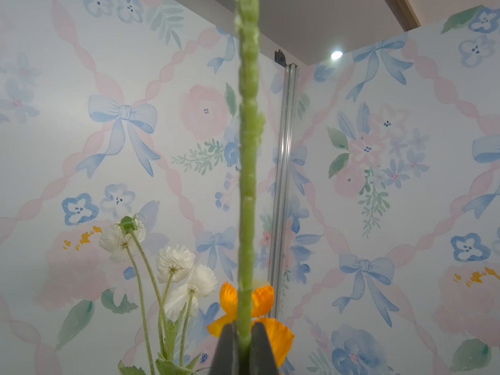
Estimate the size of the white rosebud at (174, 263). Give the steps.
Physical span ≈ 4.8 cm
Opposite edges: (156, 264), (193, 263)
Span in the image = sqrt((193 - 156)^2 + (264 - 263)^2) = 37 px
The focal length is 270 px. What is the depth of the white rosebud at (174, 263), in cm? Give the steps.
Distance from the camera = focal length * physical span / span in the image = 270 * 4.8 / 37 = 35.0 cm
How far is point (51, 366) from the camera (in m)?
0.493
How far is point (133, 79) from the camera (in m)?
0.582
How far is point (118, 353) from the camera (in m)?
0.575
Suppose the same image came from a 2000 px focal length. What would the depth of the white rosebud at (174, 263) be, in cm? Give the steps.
Distance from the camera = focal length * physical span / span in the image = 2000 * 4.8 / 37 = 259.5 cm
